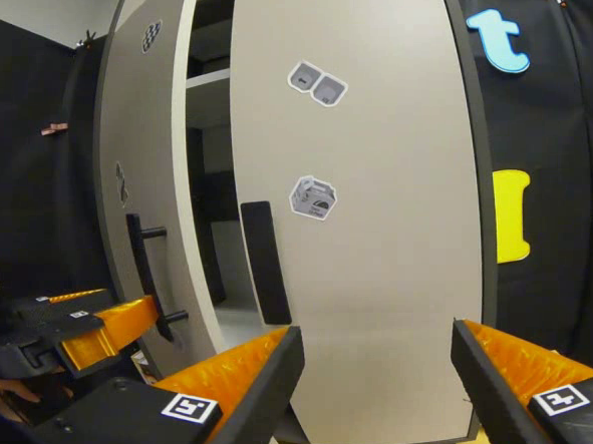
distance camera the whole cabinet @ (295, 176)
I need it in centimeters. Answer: 30.8 centimeters.
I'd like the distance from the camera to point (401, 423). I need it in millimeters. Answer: 342 millimeters.
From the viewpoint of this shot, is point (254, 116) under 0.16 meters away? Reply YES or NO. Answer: NO.
